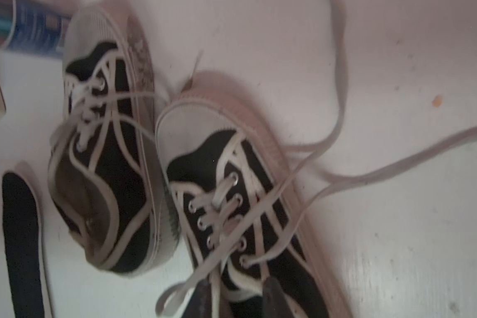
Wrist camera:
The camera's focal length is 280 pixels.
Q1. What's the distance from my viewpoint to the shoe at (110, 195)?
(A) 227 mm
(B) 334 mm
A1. A

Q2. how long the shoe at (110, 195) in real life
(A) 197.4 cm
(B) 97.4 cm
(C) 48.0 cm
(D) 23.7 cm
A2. D

